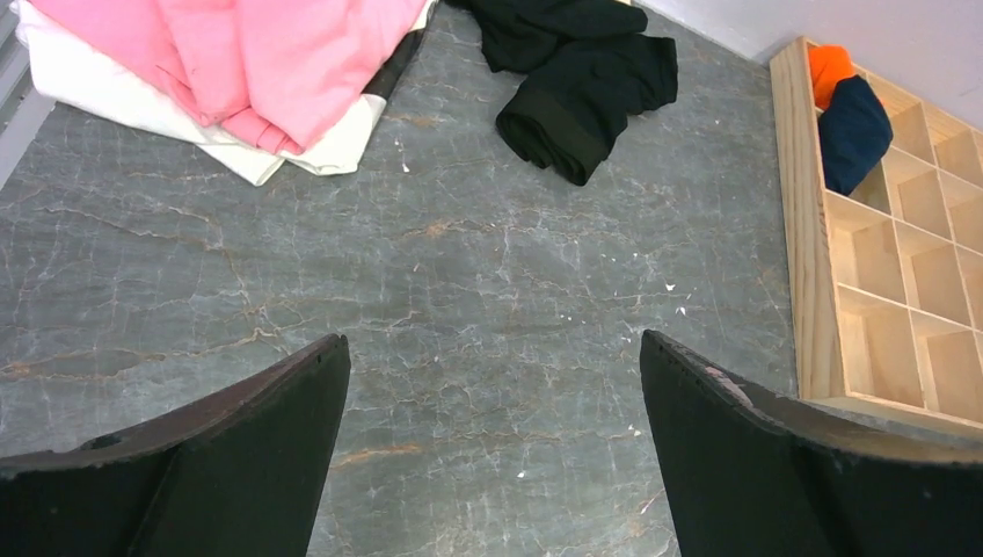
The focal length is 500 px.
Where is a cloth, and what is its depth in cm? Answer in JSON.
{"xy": [854, 124], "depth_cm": 55.4}
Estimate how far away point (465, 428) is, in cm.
36.7
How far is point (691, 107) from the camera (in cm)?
56.7
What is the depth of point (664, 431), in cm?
12.6
